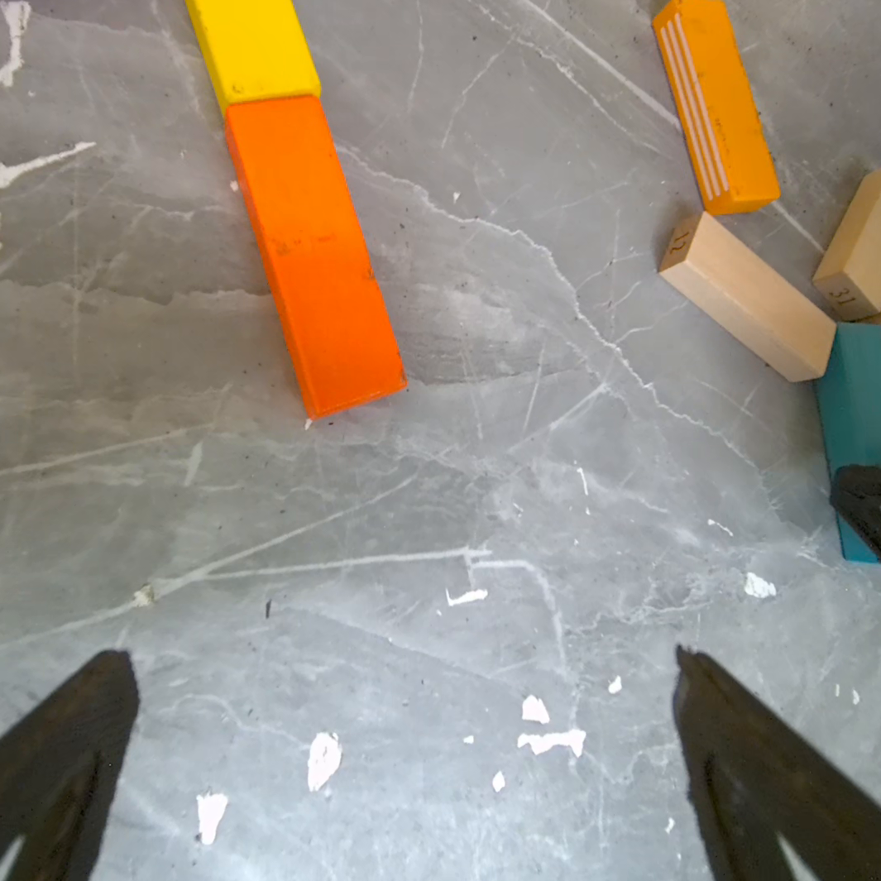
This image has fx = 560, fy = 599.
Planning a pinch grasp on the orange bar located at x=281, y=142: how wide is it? roughly 1.2 inches
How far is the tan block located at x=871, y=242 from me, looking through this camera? roughly 9.5 inches
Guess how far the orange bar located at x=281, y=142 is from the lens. roughly 6.5 inches
